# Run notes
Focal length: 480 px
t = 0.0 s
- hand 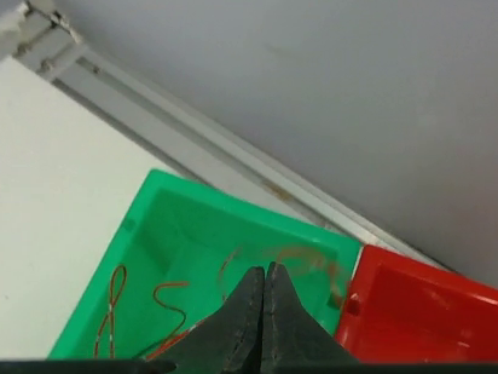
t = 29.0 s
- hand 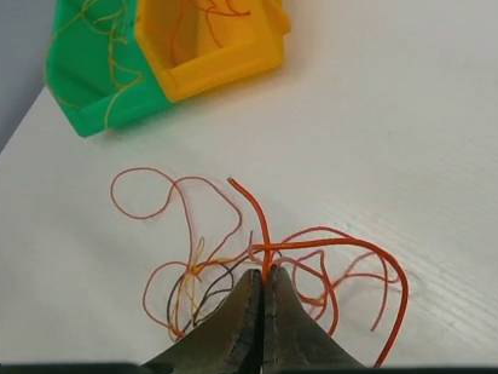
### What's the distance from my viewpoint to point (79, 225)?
51.3 cm

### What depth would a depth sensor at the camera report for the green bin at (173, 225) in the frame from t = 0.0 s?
29.2 cm

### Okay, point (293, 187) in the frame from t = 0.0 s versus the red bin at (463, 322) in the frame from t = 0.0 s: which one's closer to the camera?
the red bin at (463, 322) in the frame from t = 0.0 s

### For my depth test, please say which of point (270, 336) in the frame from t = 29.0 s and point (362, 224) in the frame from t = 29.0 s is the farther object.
point (362, 224) in the frame from t = 29.0 s

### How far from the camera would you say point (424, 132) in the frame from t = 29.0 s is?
34.2 cm

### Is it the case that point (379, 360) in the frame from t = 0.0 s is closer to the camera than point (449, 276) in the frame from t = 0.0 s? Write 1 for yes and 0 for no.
0

